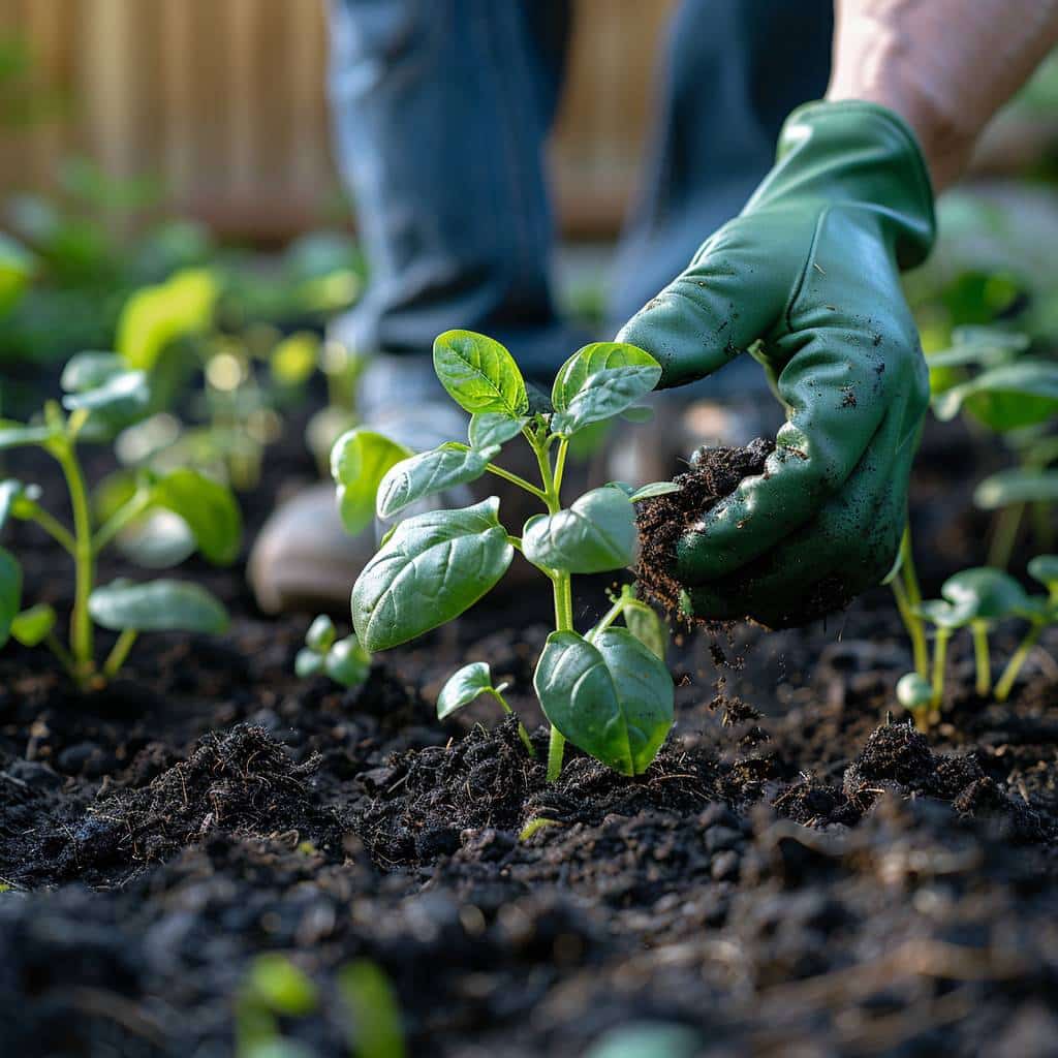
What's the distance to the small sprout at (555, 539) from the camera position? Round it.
About 60 centimetres from the camera.

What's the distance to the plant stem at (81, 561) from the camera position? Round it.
About 88 centimetres from the camera.

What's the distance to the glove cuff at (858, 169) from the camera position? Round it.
About 77 centimetres from the camera.

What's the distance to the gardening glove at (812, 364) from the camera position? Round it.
About 70 centimetres from the camera.

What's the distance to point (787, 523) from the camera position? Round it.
About 68 centimetres from the camera.

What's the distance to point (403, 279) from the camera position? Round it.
About 116 centimetres from the camera.

